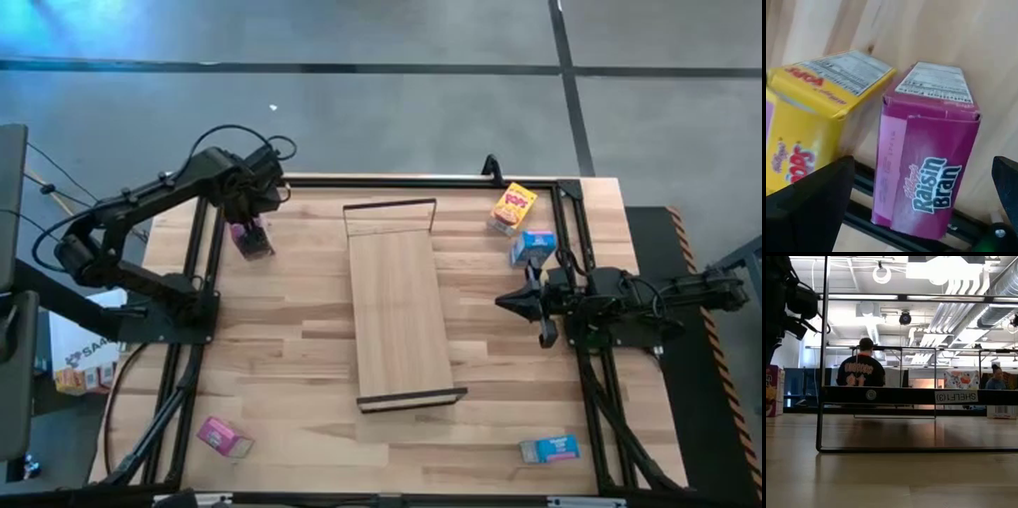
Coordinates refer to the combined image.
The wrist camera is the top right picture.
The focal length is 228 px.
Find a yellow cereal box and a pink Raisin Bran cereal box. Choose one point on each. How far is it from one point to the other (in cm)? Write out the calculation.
Yellow cereal box: pixel (800, 126), depth ≈ 10.0 cm
Pink Raisin Bran cereal box: pixel (925, 154), depth ≈ 9.8 cm
Difference in the image plane ≈ 5.6 cm
Depth difference = 10.0 − 9.8 = 0.2 cm
Distance = √(difference in the image plane² + depth difference²) = √(5.6² + 0.2²) = 5.6 cm
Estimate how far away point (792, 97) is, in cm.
9.8
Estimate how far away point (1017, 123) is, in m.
0.216
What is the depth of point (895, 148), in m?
0.102
